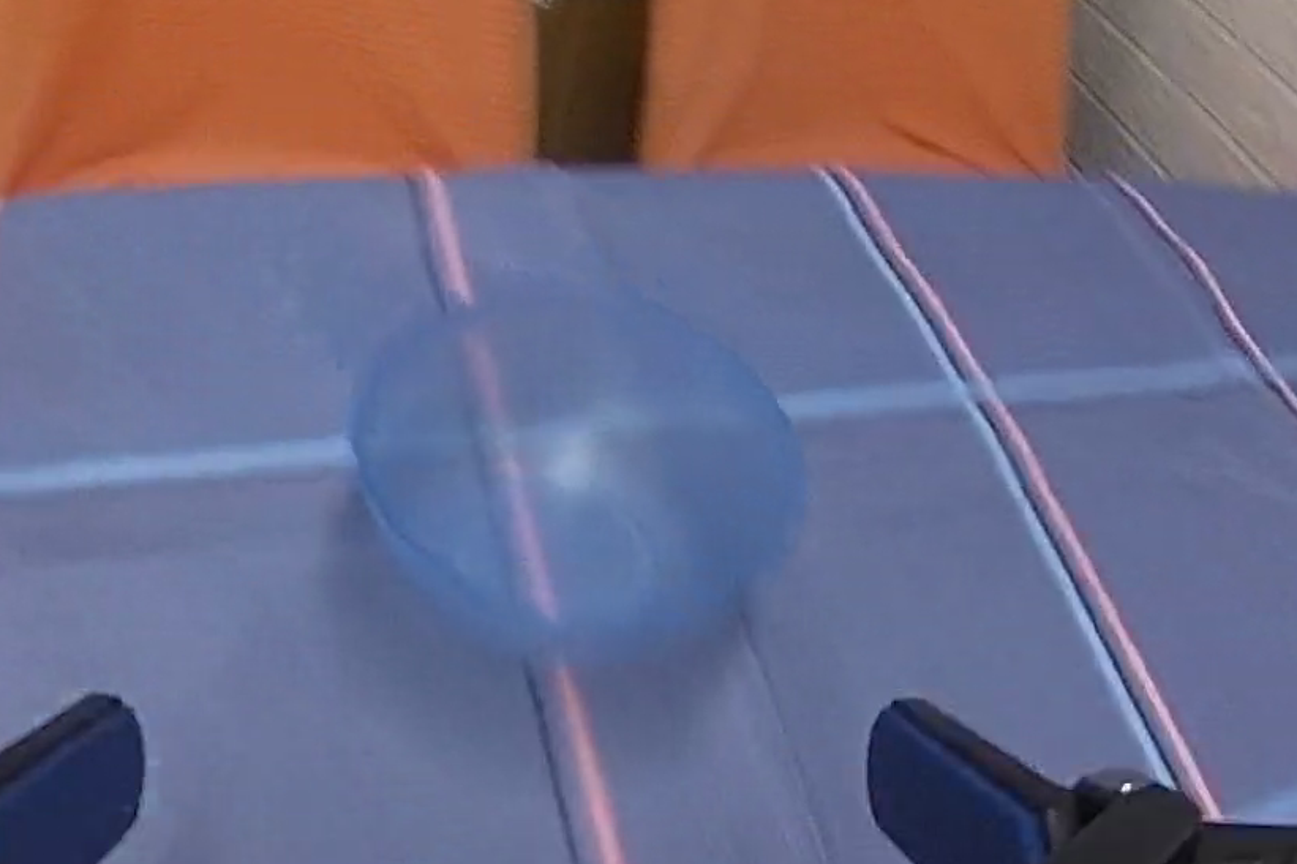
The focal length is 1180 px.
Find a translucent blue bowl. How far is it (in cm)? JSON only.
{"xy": [588, 482], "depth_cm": 30.9}
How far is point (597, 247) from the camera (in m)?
0.38
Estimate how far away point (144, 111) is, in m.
0.75
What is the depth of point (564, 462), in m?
0.31
